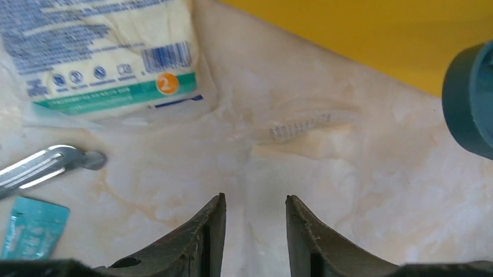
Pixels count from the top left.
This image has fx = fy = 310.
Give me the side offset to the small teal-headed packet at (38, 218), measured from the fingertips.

left 11.2 cm

